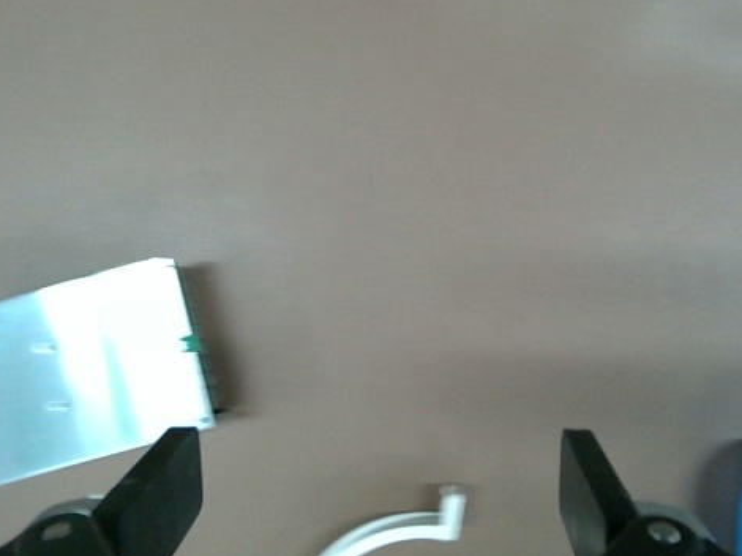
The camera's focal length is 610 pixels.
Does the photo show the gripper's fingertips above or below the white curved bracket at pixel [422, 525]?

In the photo, the gripper's fingertips are above the white curved bracket at pixel [422, 525].

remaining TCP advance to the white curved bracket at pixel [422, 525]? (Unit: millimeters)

Close to 177 millimeters.

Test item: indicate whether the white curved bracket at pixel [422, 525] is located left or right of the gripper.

Right, I think.

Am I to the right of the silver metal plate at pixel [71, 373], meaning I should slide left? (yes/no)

Yes

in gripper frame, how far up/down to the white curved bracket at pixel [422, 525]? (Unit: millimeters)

It's 124 millimeters down in the gripper's frame.

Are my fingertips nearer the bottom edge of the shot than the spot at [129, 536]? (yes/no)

No.

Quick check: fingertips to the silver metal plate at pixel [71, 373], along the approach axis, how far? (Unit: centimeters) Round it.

17 centimeters.

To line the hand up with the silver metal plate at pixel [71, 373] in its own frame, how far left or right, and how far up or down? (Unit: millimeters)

It's 185 millimeters left and 33 millimeters down.

